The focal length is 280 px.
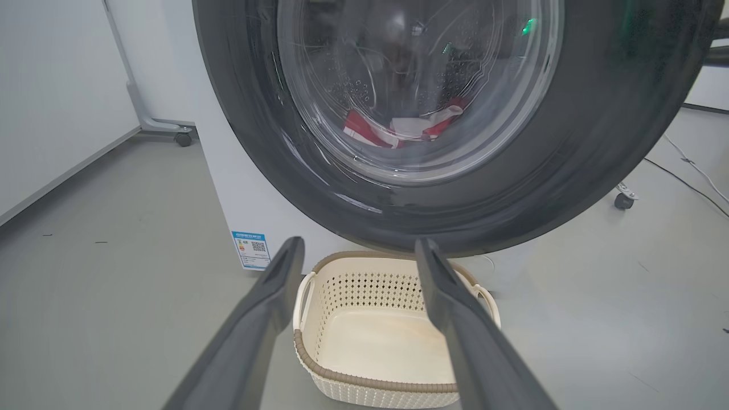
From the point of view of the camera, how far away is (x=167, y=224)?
0.77 metres

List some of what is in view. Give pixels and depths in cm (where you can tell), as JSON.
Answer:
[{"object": "door", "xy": [597, 142]}, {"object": "basket", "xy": [365, 380], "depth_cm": 33.8}, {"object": "cable", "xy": [685, 183]}]

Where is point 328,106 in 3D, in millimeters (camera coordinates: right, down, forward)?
(-58, -176, 429)

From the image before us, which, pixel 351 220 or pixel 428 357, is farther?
pixel 428 357

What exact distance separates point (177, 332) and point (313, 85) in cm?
51.8

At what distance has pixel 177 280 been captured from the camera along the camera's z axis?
62.1 centimetres

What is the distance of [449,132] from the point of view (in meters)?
0.42

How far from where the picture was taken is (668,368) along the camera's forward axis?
530 millimetres

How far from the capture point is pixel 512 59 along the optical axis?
346mm

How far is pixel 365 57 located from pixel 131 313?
659 millimetres

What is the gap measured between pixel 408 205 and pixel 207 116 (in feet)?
1.06

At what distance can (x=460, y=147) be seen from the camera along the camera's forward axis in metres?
0.42

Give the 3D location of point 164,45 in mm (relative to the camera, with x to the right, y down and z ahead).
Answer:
(-681, -591, 903)

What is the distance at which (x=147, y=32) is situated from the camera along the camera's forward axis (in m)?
0.88

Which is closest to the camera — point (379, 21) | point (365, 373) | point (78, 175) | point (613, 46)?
point (613, 46)

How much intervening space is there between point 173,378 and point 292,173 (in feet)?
1.32

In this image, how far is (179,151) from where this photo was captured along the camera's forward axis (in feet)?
3.67

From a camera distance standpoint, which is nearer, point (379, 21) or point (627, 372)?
point (379, 21)
